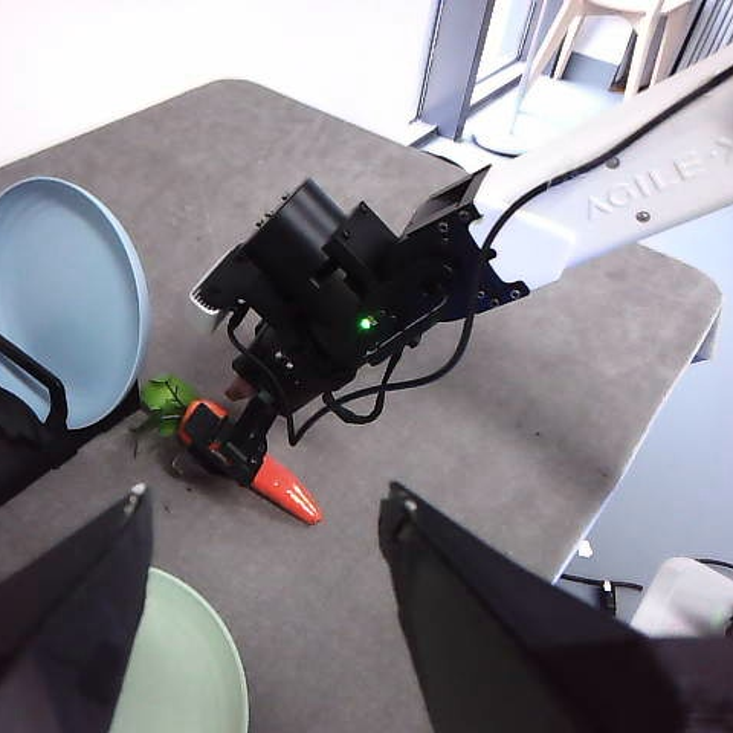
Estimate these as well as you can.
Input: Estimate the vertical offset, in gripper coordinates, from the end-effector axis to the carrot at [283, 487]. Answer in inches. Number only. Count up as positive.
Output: -8
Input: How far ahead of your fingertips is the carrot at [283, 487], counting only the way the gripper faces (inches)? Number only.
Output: 15
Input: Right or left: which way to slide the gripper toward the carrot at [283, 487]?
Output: right
